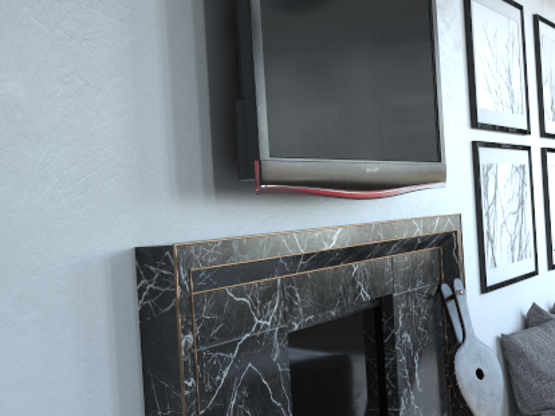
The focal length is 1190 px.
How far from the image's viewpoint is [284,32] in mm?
2415

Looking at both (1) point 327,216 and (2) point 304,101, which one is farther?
(1) point 327,216

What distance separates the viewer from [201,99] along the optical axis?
233 cm

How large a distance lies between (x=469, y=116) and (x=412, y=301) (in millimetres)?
969

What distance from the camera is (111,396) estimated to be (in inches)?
79.1

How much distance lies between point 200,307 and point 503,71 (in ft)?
8.09

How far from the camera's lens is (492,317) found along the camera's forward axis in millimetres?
4121

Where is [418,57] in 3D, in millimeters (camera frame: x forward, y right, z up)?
(3165, 379, 405)

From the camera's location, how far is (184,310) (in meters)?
2.08

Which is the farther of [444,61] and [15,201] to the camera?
[444,61]

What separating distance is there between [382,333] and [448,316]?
0.36 meters

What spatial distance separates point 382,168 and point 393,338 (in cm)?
53

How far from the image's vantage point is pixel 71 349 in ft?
6.29

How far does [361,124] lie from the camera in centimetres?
276

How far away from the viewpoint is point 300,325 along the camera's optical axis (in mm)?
2699

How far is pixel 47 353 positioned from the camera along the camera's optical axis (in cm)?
186

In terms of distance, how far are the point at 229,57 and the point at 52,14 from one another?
58 centimetres

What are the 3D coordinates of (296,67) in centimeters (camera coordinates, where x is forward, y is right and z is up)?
(246, 4, 29)

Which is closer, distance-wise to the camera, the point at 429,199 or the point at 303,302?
the point at 303,302

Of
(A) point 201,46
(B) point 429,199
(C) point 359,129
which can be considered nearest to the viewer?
(A) point 201,46

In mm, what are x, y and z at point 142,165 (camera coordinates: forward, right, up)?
(2132, -233, 74)

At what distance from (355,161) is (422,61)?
23.9 inches

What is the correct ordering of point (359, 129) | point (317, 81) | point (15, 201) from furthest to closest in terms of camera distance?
1. point (359, 129)
2. point (317, 81)
3. point (15, 201)
